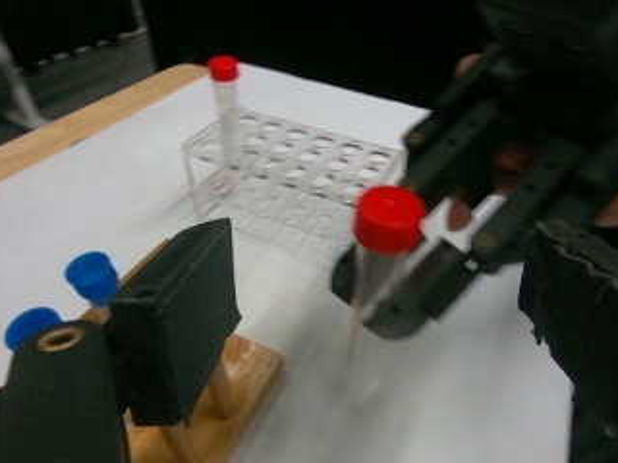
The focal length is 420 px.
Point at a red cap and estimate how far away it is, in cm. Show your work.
Location: (389, 205)
Edge pixels: (382, 253), (396, 187)
Size in pixels = √((396 - 382)² + (253 - 187)²) = 67 px
Physical size ≈ 2.1 cm
Depth = focal length · physical size / size in pixels = 420 · 2.1 / 67 = 13.2 cm
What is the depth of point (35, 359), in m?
0.061
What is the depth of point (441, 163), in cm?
16.5
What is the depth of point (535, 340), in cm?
28.8
